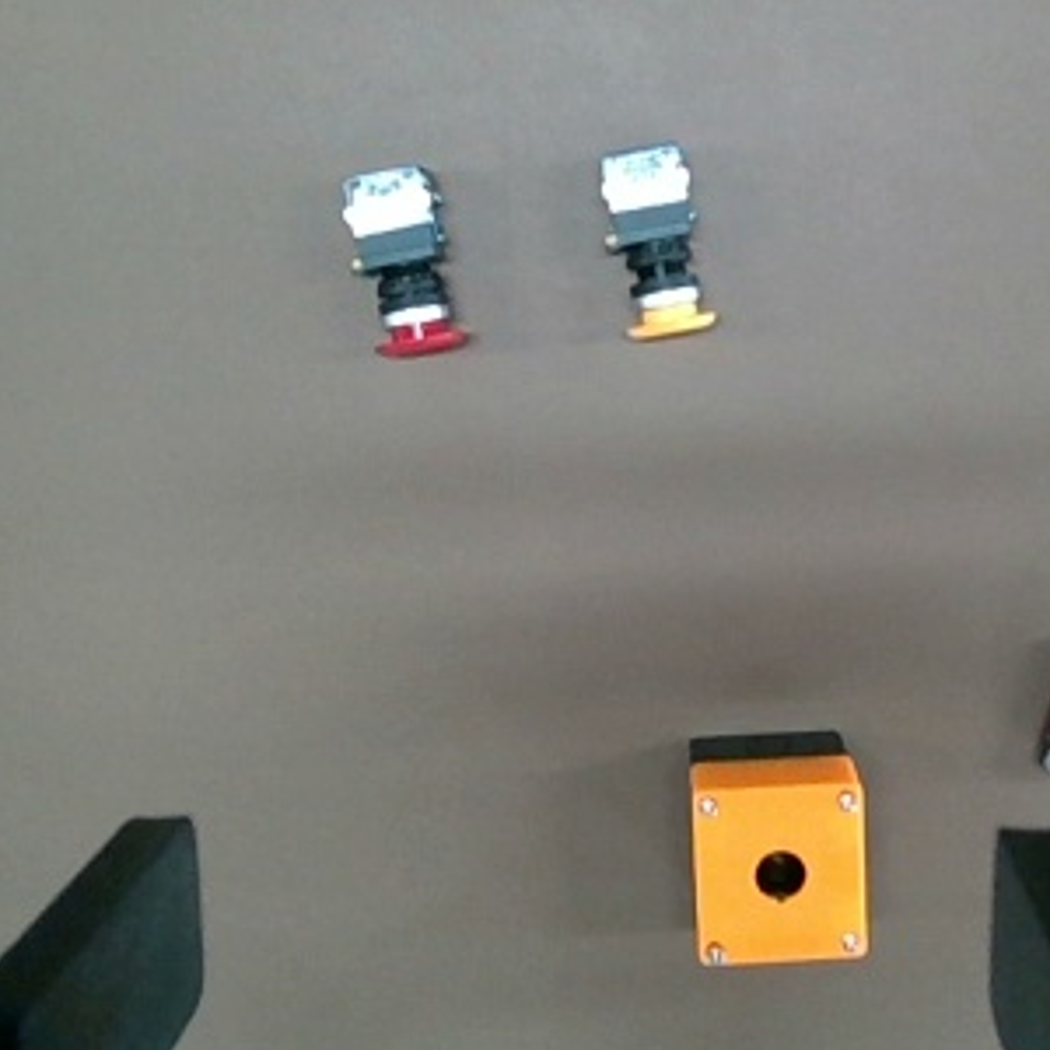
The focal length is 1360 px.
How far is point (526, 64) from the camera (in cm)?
59.5
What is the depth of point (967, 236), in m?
0.61
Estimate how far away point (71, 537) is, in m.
0.61
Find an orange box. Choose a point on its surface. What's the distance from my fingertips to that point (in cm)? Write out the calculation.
Where the fingertips would meet: at (609, 862), depth ≈ 16.4 cm
Orange box: at (782, 848), depth ≈ 57.1 cm
Forward = object depth - fingertip depth = 57.1 - 16.4 = 40.7 cm
Right of the fingertips ≈ 4.6 cm
Down from the fingertips ≈ 14.3 cm
Total distance = √(forward² + right² + down²) = √(40.7² + 4.6² + 14.3²) = 43.4 cm
